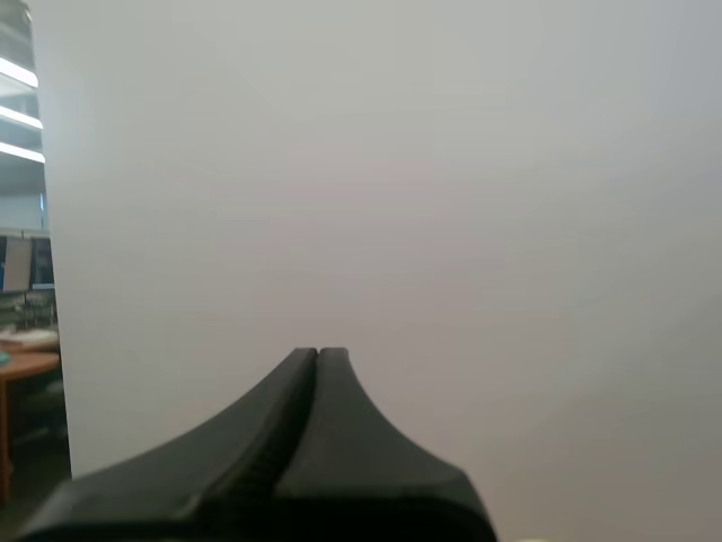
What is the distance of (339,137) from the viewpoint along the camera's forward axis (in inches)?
19.38

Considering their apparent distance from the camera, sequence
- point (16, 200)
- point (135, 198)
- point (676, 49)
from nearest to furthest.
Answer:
point (676, 49) < point (135, 198) < point (16, 200)

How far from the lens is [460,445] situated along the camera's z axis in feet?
1.592

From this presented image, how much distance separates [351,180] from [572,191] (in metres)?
0.236

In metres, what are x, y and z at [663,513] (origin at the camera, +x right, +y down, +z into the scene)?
(0.308, 0.255, 0.455)

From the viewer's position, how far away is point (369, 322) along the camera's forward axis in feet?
1.624

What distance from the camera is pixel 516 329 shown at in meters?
0.472

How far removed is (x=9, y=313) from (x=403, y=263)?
2813 millimetres

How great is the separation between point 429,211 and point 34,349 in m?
2.298

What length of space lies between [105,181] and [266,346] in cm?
28.4

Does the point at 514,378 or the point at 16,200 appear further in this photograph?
the point at 16,200

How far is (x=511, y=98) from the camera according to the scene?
18.26 inches

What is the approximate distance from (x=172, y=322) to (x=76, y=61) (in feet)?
1.122

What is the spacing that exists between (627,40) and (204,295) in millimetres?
538

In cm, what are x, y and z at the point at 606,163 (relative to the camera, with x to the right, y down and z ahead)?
(24.6, -11.1, 45.2)

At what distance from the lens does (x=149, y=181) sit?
1.724 feet

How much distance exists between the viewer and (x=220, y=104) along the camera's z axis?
51.0 centimetres

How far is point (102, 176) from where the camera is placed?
1.749 ft

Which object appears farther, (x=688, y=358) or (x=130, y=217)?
(x=130, y=217)

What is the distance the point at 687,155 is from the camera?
441mm

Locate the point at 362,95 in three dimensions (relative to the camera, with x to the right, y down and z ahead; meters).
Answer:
(-0.007, -0.194, 0.487)

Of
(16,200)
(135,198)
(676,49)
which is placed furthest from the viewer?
(16,200)

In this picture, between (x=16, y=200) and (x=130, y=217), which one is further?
(x=16, y=200)
